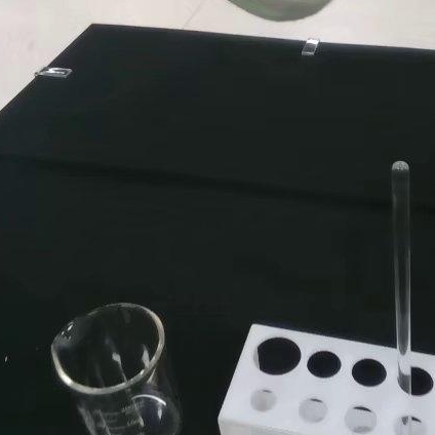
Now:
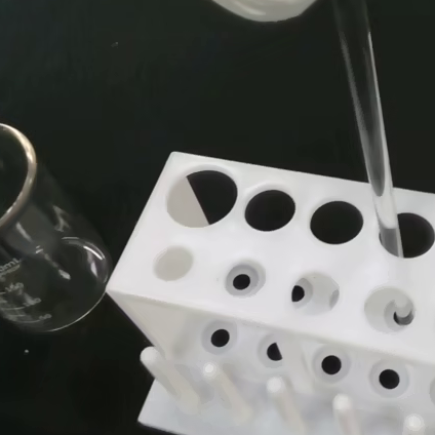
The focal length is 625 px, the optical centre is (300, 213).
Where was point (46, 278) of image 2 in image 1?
[152, 416]
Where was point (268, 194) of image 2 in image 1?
[320, 354]
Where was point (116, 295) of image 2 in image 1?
[224, 423]
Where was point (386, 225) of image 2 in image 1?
[405, 373]
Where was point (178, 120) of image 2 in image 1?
[224, 301]
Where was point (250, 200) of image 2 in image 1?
[310, 357]
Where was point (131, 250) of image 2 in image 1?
[233, 391]
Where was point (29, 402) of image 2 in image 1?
out of view
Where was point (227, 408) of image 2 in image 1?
out of view
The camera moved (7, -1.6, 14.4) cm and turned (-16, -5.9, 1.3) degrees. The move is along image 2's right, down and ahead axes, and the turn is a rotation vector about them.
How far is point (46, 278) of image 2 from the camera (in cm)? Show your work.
Match in image 1: (152, 416)
Lens distortion: small
Corrected for the turn = (152, 416) rotated by (16, 5.9, -1.3) degrees = (227, 235)
Disparity in x = 227 - 46 = 181 px
Pixels from centre = 227 - 300 = -73 px
Depth = (focal length * move right - pixels from centre * move ahead) / disparity = (625 * 7 - (-73) * 14.4) / 181 = (4375 - (-1051.2)) / 181 = 5426.2 / 181 = 30.0 cm
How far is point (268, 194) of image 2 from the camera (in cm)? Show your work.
Match in image 1: (320, 354)
Lens distortion: small
Corrected for the turn = (320, 354) rotated by (16, 5.9, -1.3) degrees = (385, 176)
Disparity in x = 385 - 268 = 117 px
Pixels from centre = 385 - 300 = 85 px
Depth = (focal length * move right - pixels from centre * move ahead) / disparity = (625 * 7 - 85 * 14.4) / 117 = (4375 - 1224) / 117 = 3151 / 117 = 26.9 cm
